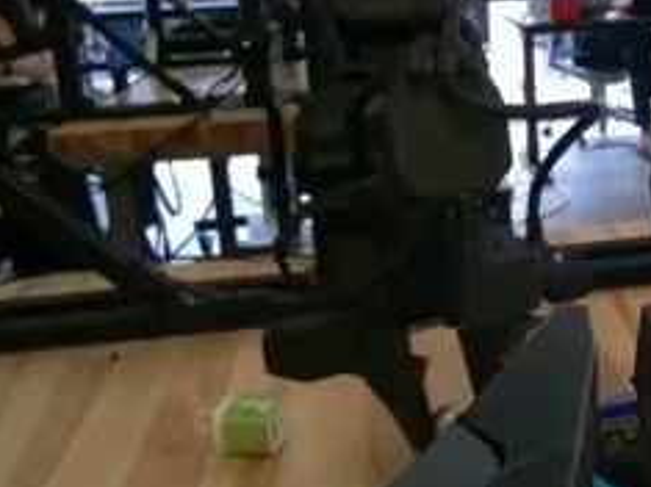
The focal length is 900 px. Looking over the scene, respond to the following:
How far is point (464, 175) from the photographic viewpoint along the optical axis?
409mm

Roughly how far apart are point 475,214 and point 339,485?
0.180 m

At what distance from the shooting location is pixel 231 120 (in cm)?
170.7

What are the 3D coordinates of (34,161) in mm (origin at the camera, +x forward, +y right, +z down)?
(1831, -518, -154)

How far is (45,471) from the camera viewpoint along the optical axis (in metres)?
0.579

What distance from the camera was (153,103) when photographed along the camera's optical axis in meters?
1.885

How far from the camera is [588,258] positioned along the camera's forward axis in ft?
2.518

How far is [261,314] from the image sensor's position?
748 millimetres

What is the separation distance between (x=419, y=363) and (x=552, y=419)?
16.44 inches

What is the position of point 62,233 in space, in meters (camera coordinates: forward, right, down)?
(0.744, -0.190, -0.009)

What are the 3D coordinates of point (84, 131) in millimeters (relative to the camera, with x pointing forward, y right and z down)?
(1761, -417, -205)

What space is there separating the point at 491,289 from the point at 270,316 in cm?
32.8

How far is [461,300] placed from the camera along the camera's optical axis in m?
0.451

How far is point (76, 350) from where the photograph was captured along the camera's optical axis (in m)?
0.746

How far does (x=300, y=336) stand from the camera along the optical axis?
46.9 centimetres
